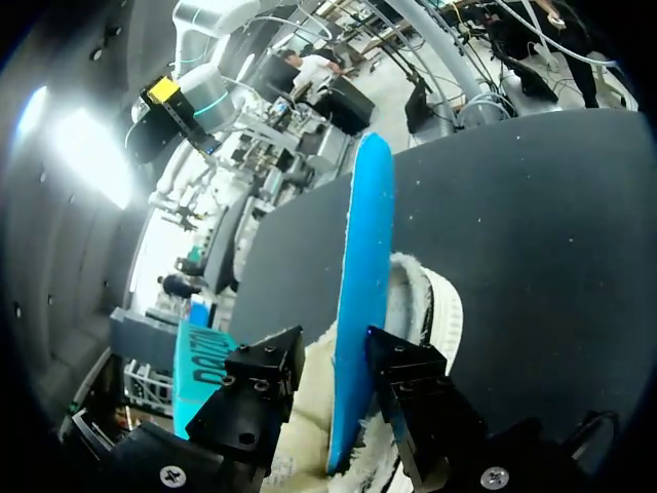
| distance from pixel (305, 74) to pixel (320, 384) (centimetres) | 266 |
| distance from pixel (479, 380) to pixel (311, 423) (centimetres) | 12 |
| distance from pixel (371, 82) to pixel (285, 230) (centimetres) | 300 |
